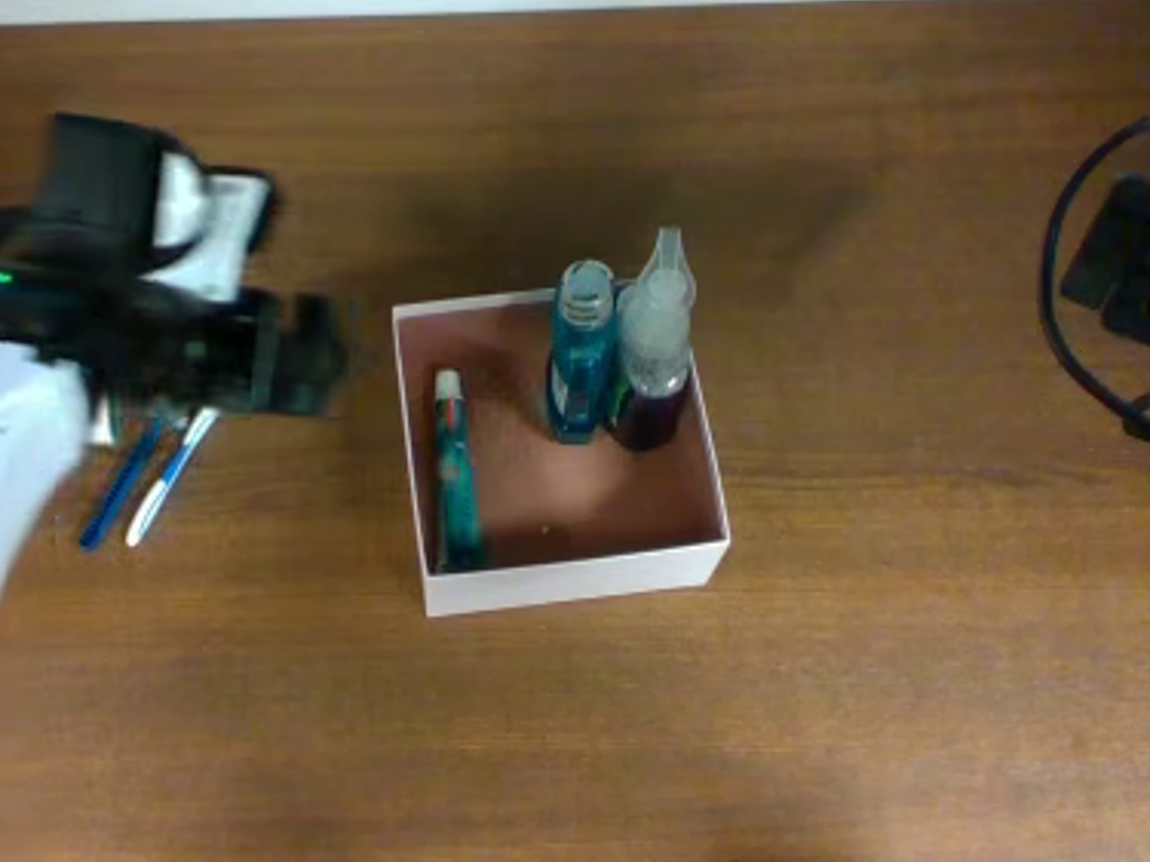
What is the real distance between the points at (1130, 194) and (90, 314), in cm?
47.5
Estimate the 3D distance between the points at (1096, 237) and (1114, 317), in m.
0.040
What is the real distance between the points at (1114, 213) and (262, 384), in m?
0.422
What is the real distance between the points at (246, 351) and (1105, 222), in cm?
42.4
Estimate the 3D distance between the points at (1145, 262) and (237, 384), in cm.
44.2
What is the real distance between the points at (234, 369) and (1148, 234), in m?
0.444
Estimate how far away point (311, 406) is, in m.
0.737
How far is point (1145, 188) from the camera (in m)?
0.649
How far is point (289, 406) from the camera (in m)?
0.741
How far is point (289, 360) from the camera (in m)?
0.742
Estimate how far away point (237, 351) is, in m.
0.730
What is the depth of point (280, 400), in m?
0.743
